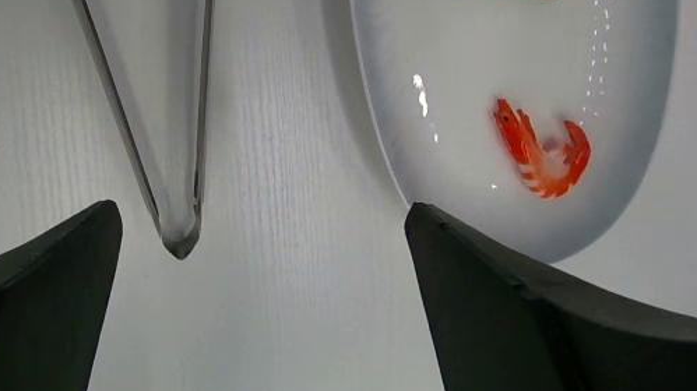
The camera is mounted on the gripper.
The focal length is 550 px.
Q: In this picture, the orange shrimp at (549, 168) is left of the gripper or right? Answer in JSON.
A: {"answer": "right"}
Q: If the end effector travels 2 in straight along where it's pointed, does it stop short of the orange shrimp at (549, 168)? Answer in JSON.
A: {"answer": true}
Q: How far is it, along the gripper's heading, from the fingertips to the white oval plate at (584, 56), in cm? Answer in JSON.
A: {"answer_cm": 17.8}
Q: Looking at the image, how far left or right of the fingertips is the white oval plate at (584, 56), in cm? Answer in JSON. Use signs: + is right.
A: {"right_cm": 19.3}
